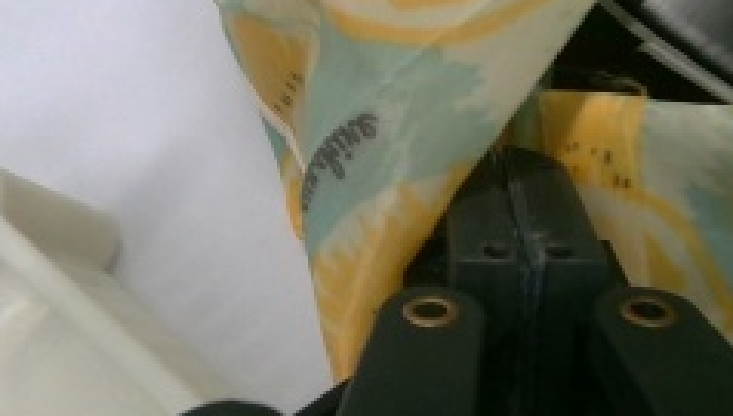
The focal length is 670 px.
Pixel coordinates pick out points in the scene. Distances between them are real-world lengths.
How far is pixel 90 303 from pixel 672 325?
8.7 cm

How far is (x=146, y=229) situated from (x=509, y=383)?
0.10 meters

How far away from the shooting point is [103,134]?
0.537 ft

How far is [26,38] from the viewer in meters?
0.18

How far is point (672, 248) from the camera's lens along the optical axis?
0.08 meters

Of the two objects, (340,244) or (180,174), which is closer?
(340,244)

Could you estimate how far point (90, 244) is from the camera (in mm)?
145

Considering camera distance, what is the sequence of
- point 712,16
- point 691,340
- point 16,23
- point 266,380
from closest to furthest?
point 691,340
point 712,16
point 266,380
point 16,23

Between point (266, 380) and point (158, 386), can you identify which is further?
point (266, 380)

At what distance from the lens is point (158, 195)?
15.6 cm

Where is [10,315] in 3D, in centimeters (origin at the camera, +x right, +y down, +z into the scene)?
(-7.7, 2.3, 15.5)

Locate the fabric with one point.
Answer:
(503,127)

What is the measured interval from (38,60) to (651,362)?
165mm

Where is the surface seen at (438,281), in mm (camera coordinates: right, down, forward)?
(9, 9, 86)

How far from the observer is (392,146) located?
8.3 cm

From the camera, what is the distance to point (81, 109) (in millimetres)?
167

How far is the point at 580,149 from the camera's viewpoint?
0.286ft
